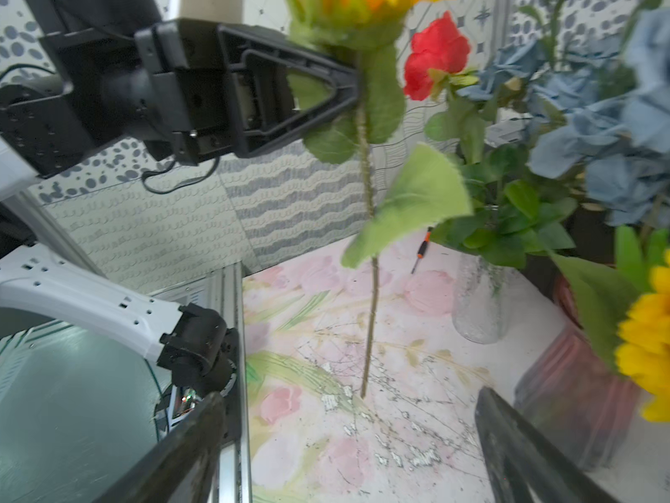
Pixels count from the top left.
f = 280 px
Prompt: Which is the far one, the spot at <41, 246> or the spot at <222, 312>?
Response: the spot at <222, 312>

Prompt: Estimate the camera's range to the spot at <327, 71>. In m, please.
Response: 0.142m

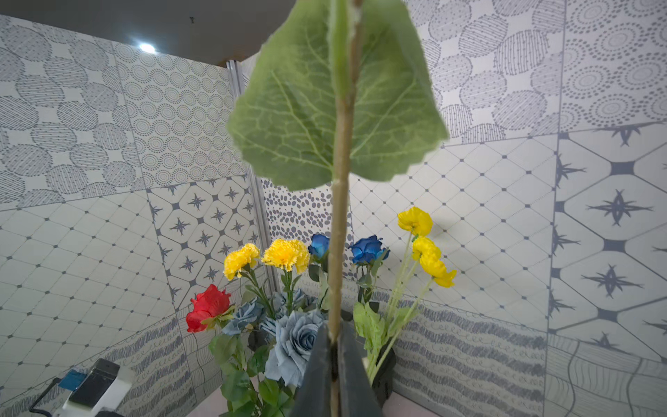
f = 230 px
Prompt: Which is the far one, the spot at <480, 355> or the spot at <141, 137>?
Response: the spot at <141, 137>

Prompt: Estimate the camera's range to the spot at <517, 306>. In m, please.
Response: 0.453m

